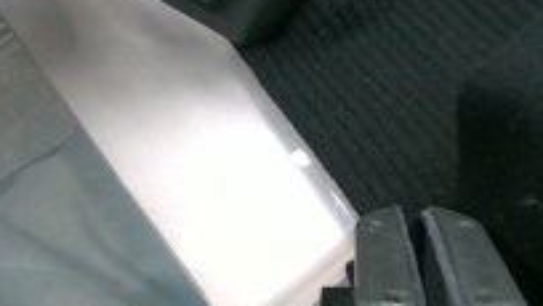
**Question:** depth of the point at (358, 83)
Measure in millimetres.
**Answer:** 143 mm.

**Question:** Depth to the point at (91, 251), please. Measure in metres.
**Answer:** 0.144 m.

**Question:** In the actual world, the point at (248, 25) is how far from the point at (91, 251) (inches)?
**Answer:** 2.6 in.

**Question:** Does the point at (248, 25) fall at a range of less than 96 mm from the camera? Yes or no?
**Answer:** No.

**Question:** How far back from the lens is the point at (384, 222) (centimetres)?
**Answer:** 9.9 cm.

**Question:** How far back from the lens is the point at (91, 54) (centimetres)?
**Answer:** 18.4 cm.

